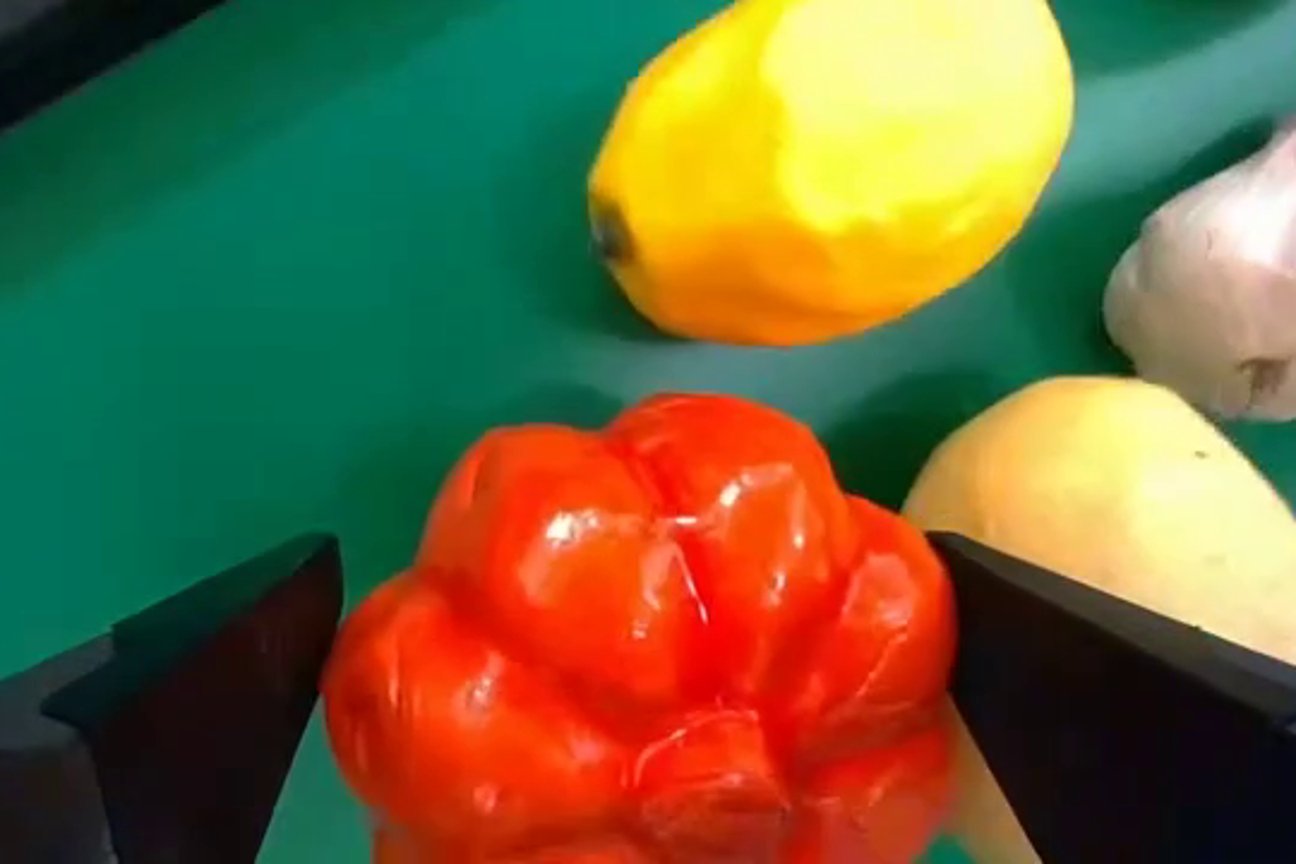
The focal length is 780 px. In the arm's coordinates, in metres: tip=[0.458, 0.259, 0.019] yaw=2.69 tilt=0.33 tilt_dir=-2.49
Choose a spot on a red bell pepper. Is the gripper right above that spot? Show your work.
Red bell pepper: pixel (637, 613)
Spot straight below the gripper: (638, 574)
Offset right in the image ≈ -0.010 m
Offset up in the image ≈ 0.006 m, ignoring height (the point only appears below the landing spot because of the viewpoint)
Image right, in the arm's axes = (cos(yaw), sin(yaw)) = (cos(2.69), sin(2.69)) = (-0.900, 0.436)
Image up, in the arm's axes = (-sin(yaw), cos(yaw)) = (-0.436, -0.900)
Move = offset right * image right + offset up * image up = -0.010 * (-0.900, 0.436) + 0.006 * (-0.436, -0.900) = (0.006, -0.010) m
Target = tip + move = (0.458, 0.259) + (0.006, -0.010) = (0.464, 0.249) m
Length of the move = sqrt(0.006^2 + (-0.010)^2) = 0.012 m
Lined up (within 0.02 m)? 0.012 < 0.02, so yes
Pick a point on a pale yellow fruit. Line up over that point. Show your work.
Pale yellow fruit: pixel (1102, 517)
Spot straight below the gripper: (638, 574)
Offset right in the image ≈ 0.052 m
Offset up in the image ≈ 0.010 m
Image right, in the arm's axes = (cos(yaw), sin(yaw)) = (cos(2.69), sin(2.69)) = (-0.900, 0.436)
Image up, in the arm's axes = (-sin(yaw), cos(yaw)) = (-0.436, -0.900)
Move = offset right * image right + offset up * image up = 0.052 * (-0.900, 0.436) + 0.010 * (-0.436, -0.900) = (-0.051, 0.014) m
Target = tip + move = (0.458, 0.259) + (-0.051, 0.014) = (0.407, 0.273) m
Length of the move = sqrt((-0.051)^2 + 0.014^2) = 0.053 m
Already lined up (within 0.02 m)? 0.053 >= 0.02, so no
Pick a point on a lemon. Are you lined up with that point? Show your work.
Lemon: pixel (838, 154)
Spot straight below the gripper: (638, 574)
Offset right in the image ≈ 0.014 m
Offset up in the image ≈ 0.049 m
Image right, in the arm's axes = (cos(yaw), sin(yaw)) = (cos(2.69), sin(2.69)) = (-0.900, 0.436)
Image up, in the arm's axes = (-sin(yaw), cos(yaw)) = (-0.436, -0.900)
Move = offset right * image right + offset up * image up = 0.014 * (-0.900, 0.436) + 0.049 * (-0.436, -0.900) = (-0.034, -0.038) m
Target = tip + move = (0.458, 0.259) + (-0.034, -0.038) = (0.424, 0.221) m
Length of the move = sqrt((-0.034)^2 + (-0.038)^2) = 0.051 m
Lined up (within 0.02 m)? 0.051 >= 0.02, so no
